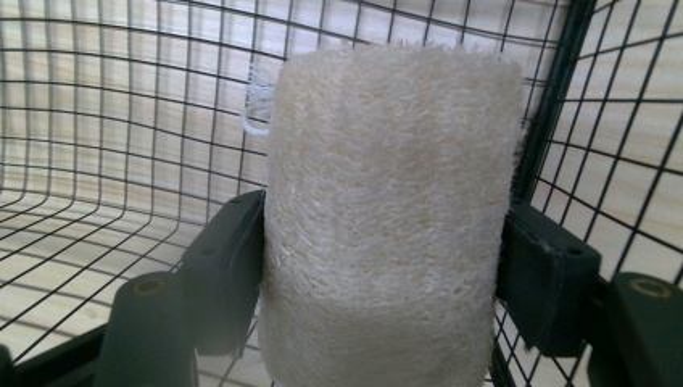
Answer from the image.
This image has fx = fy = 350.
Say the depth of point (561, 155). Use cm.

Estimated at 12.4 cm.

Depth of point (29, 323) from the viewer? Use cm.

That's 18.8 cm.

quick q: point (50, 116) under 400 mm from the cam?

Yes

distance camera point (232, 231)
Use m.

The depth is 0.078 m.

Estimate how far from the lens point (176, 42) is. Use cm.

The camera is 13.9 cm from point (176, 42).

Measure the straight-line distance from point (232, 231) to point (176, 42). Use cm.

I get 10.0 cm.

